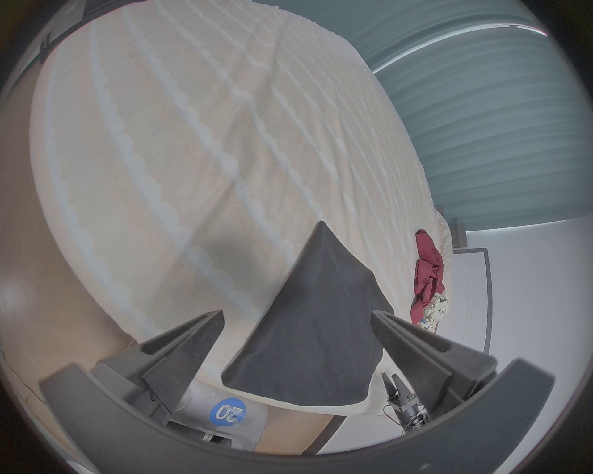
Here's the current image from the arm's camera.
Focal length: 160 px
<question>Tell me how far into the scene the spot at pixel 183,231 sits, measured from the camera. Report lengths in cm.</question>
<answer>12.3</answer>
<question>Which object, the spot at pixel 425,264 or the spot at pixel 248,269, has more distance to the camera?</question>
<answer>spot at pixel 425,264</answer>
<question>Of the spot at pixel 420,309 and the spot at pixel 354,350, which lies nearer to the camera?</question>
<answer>spot at pixel 354,350</answer>
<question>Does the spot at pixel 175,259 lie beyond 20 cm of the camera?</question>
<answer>Nope.</answer>
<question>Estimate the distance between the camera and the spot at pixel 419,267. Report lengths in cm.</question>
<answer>50.7</answer>
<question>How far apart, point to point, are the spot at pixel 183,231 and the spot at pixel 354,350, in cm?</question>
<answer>28.6</answer>
